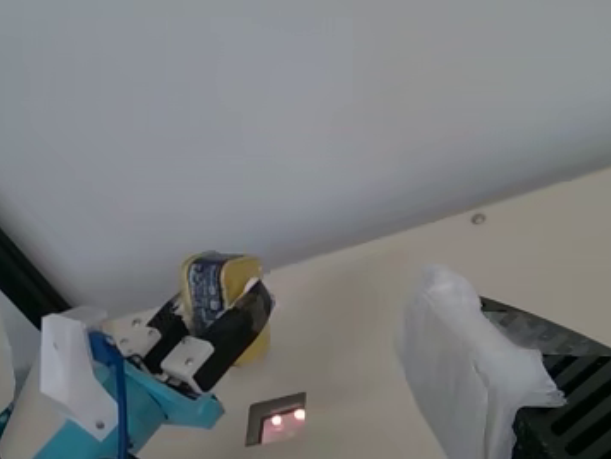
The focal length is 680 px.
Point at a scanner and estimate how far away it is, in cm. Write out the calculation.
Pixel: (278, 422)
Edge pixels: (248, 426), (304, 413)
Span in pixels = √((304 − 248)² + (426 − 413)²) = 57 px
True span ≈ 5.9 cm
Depth = focal length × true span / span in pixels = 680 × 5.9 / 57 = 70.4 cm
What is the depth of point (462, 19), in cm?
64.1
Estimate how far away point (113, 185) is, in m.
0.822
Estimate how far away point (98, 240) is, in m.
0.886
